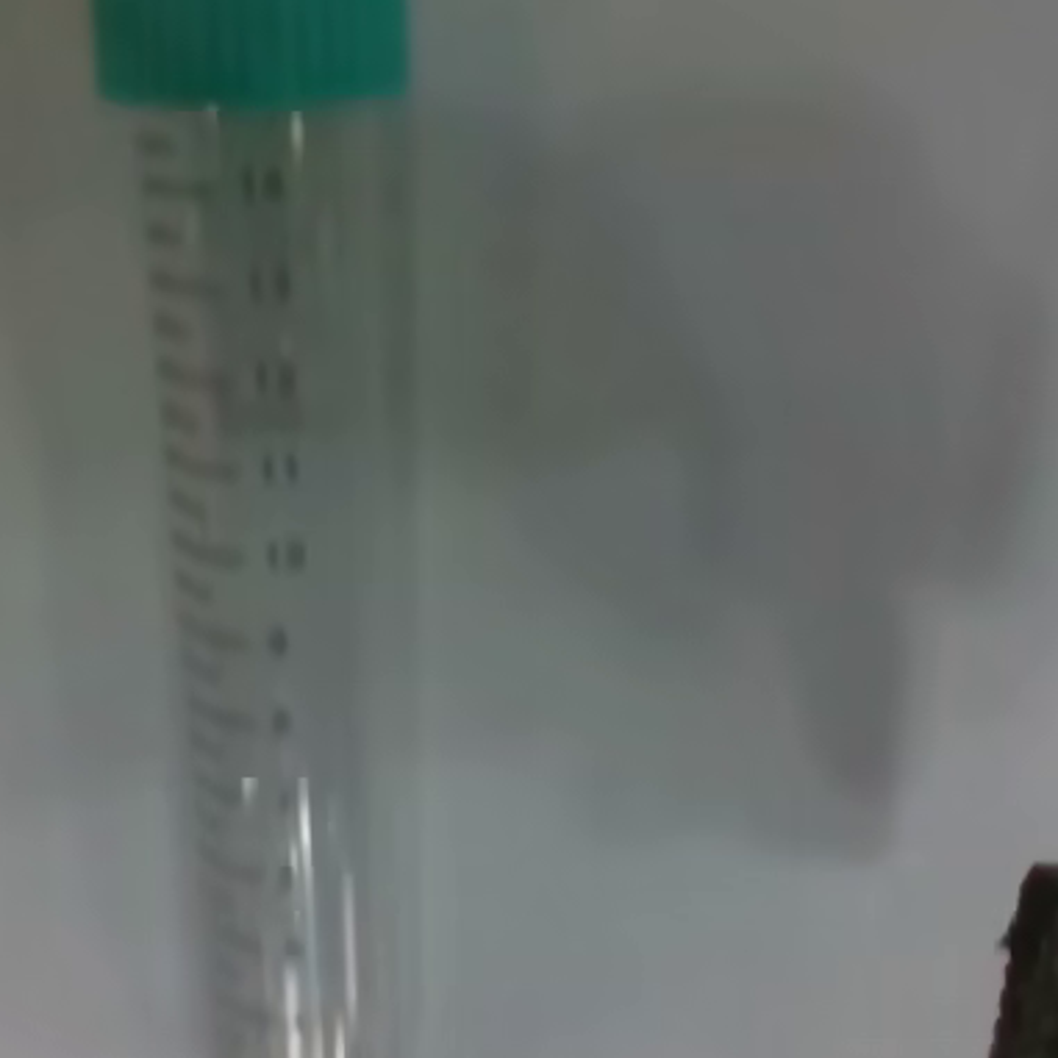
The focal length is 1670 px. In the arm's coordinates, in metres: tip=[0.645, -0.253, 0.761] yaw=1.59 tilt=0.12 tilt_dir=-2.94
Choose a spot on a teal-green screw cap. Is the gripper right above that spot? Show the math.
Teal-green screw cap: pixel (254, 15)
Spot straight below the gripper: (356, 814)
Offset right in the image ≈ -0.008 m
Offset up in the image ≈ 0.067 m
Image right, in the arm's axes = (cos(yaw), sin(yaw)) = (cos(1.59), sin(1.59)) = (-0.019, 1.000)
Image up, in the arm's axes = (-sin(yaw), cos(yaw)) = (-1.000, -0.019)
Move = offset right · image right + offset up · image up = -0.008 · (-0.019, 1.000) + 0.067 · (-1.000, -0.019) = (-0.067, -0.009) m
Goal = tip + move = (0.645, -0.253) + (-0.067, -0.009) = (0.578, -0.262) m
Distance to move = √((-0.067)² + (-0.009)²) = 0.068 m
Lined up (within 0.02 m)? 0.068 ≥ 0.02, so no
